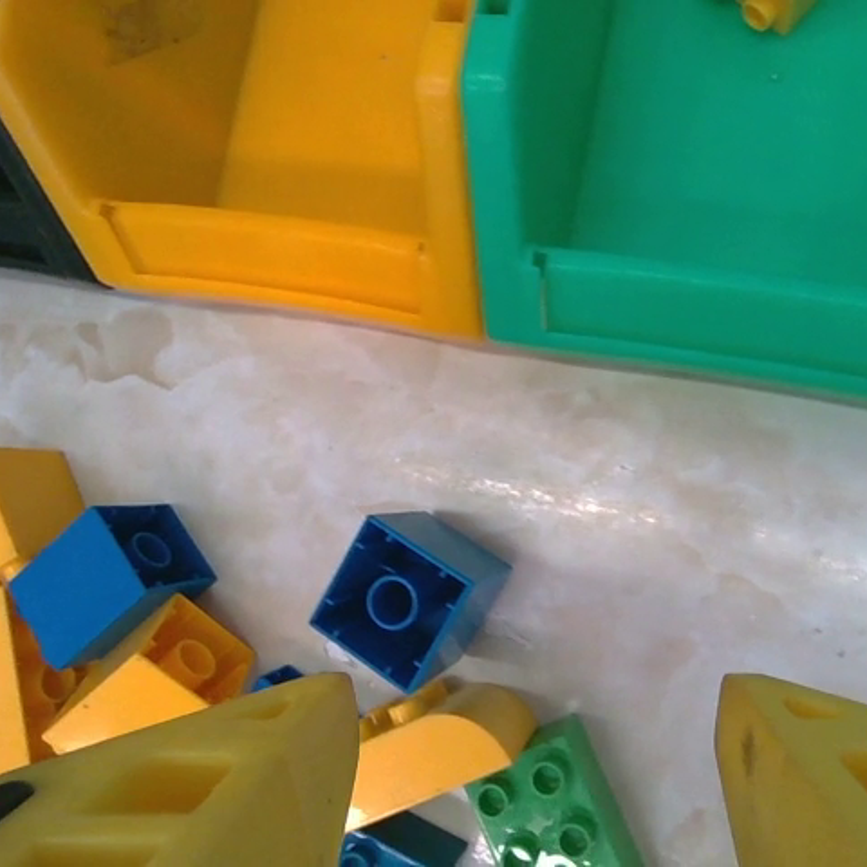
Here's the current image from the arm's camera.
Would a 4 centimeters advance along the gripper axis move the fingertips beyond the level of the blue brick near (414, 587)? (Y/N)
N
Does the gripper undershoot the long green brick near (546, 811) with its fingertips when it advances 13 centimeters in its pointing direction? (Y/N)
N
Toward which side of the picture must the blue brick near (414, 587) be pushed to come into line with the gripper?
Right
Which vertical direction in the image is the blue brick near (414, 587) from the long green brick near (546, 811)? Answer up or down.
Up
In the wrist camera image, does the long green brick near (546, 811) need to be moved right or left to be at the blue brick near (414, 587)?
Left
